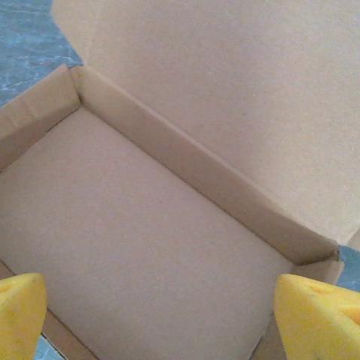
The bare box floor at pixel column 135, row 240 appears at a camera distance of 26 centimetres.
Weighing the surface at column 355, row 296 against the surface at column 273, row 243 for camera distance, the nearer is the surface at column 355, row 296.
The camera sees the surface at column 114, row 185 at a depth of 28 centimetres.
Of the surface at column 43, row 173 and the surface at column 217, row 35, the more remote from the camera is the surface at column 43, row 173.
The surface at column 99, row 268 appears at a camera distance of 24 centimetres.
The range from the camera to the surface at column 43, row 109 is 27 centimetres.
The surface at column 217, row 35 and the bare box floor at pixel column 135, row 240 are 18 centimetres apart.
